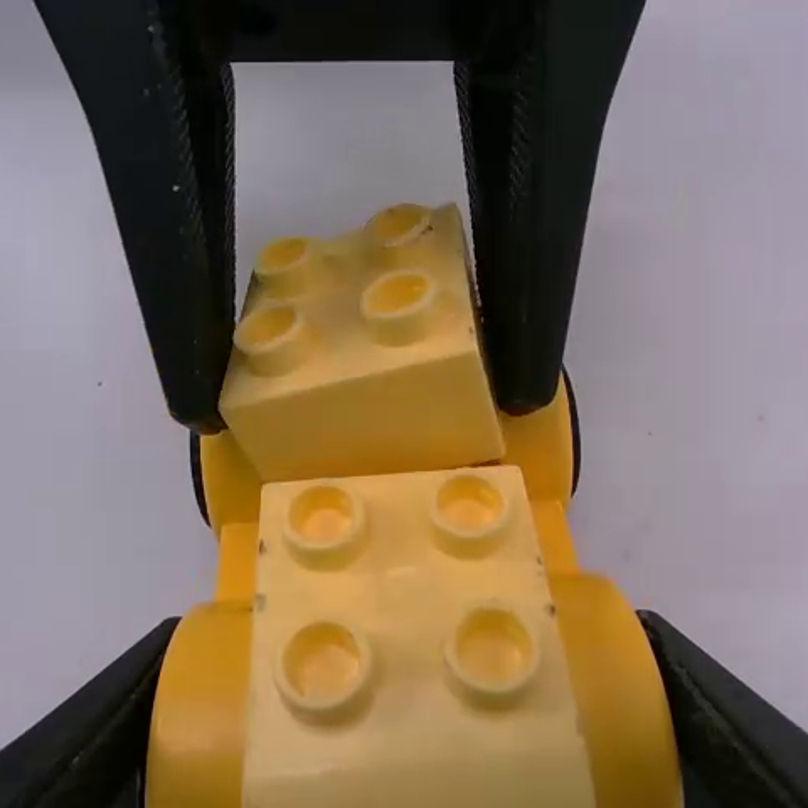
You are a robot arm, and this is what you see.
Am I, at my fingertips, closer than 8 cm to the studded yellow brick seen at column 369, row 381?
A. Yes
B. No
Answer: A
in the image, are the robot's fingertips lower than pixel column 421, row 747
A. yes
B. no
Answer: B
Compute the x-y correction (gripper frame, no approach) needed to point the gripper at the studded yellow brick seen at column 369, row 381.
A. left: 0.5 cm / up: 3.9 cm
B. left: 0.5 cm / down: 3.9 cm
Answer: A
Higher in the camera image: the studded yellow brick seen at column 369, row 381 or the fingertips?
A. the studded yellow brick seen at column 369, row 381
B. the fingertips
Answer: A
